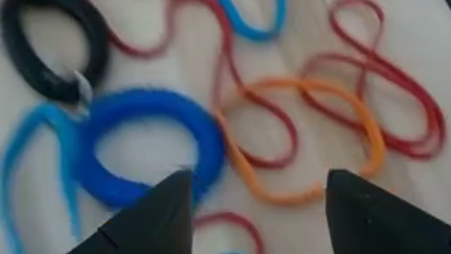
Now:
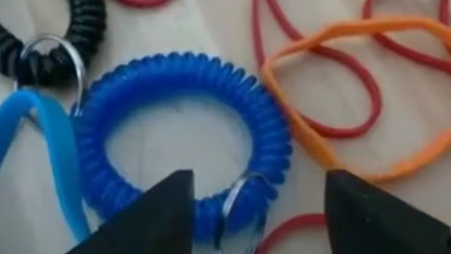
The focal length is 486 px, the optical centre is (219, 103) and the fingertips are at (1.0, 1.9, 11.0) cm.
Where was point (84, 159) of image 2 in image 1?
[81, 154]
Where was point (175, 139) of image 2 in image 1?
[143, 149]
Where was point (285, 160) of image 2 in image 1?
[217, 176]
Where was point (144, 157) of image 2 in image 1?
[121, 159]
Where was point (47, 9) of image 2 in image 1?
[70, 49]
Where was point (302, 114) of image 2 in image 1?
[238, 144]
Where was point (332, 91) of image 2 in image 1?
[263, 131]
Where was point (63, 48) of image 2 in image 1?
[78, 78]
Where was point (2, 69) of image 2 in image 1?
[35, 87]
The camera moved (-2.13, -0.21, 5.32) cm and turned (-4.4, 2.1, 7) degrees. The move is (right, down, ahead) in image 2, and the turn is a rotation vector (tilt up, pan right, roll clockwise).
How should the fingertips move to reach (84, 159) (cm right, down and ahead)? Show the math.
In image 1: (81, 154)
Lens distortion: small
Corrected for the turn = (81, 154) rotated by (4.4, -2.1, -7) degrees = (68, 135)
Parallax in y = 135 - 159 = -24 px
Pixels from centre = 135 - 103 = 32 px
Depth = (focal length × move down - pixels from centre × move ahead) / parallax = (486 × (-0.21) - 32 × 5.32) / (-24) = (-102.06 - 170.24) / (-24) = -272.3 / (-24) = 11.3 cm
Right of the camera = (x - centre x) × depth / focal length = (84 - 219) × 11.3 / 486 = -3.1 cm
Down from the camera = (y - centre y) × depth / focal length = (159 - 103) × 11.3 / 486 = 1.3 cm
From the fingertips = (right, down, depth) - fingertips = (-3.1, 1.3, 11.3) - (1.0, 1.9, 11.0) = (-4.1, -0.6, 0.3) cm
Is that point where the fingertips would close? maybe
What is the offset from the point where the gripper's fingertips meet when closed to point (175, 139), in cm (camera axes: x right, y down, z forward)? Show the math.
In image 1: (143, 149)
Lens distortion: small
Corrected for the turn = (143, 149) rotated by (4.4, -2.1, -7) degrees = (129, 122)
Parallax in x = 129 - 175 = -46 px
Pixels from centre = 129 - 219 = -90 px
Depth = (focal length × move right - pixels from centre × move ahead) / parallax = (486 × (-2.13) - (-90) × 5.32) / (-46) = (-1035.18 - (-478.8)) / (-46) = -556.38 / (-46) = 12.1 cm
Right of the camera = (x - centre x) × depth / focal length = (175 - 219) × 12.1 / 486 = -1.1 cm
Down from the camera = (y - centre y) × depth / focal length = (139 - 103) × 12.1 / 486 = 0.9 cm
From the fingertips = (right, down, depth) - fingertips = (-1.1, 0.9, 12.1) - (1.0, 1.9, 11.0) = (-2.1, -1.0, 1.1) cm
Is that point where the fingertips would close? no
